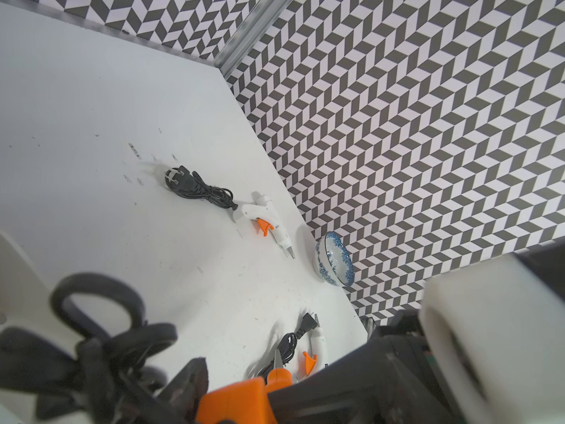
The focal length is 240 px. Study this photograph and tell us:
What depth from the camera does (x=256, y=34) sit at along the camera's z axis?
54.2 centimetres

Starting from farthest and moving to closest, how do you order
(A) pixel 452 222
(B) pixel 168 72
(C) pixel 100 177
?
(A) pixel 452 222 → (B) pixel 168 72 → (C) pixel 100 177

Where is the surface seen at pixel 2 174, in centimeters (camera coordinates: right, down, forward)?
(-22.8, -2.8, 18.9)

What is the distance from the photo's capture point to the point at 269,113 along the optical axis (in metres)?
0.612

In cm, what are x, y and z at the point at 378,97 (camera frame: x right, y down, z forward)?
(20.0, -22.4, 51.6)

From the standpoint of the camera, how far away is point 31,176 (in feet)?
0.667

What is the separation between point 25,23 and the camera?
25.9cm

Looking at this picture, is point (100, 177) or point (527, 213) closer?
point (100, 177)

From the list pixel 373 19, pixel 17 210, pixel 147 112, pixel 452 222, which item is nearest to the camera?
pixel 17 210

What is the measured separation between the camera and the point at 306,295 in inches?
18.60

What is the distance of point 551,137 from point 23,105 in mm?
758

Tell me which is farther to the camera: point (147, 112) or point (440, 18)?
point (440, 18)

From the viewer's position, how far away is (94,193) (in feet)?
0.780

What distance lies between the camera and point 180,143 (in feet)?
1.212

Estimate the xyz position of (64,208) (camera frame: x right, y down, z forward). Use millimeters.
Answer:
(-200, -2, 212)

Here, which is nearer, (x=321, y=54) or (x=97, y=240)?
(x=97, y=240)

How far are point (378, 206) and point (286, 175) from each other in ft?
0.799

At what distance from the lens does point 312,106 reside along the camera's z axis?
571 millimetres

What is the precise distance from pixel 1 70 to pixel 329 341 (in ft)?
1.867

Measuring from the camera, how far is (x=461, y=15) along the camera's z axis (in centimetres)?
43.6

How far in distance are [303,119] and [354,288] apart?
453mm

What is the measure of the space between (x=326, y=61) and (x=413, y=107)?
20.4 cm

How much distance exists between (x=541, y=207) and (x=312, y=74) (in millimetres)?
524
